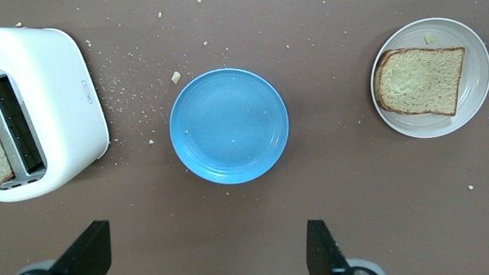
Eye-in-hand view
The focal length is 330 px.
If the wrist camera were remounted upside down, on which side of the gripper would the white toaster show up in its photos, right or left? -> right
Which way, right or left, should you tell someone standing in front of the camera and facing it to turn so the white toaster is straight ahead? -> right
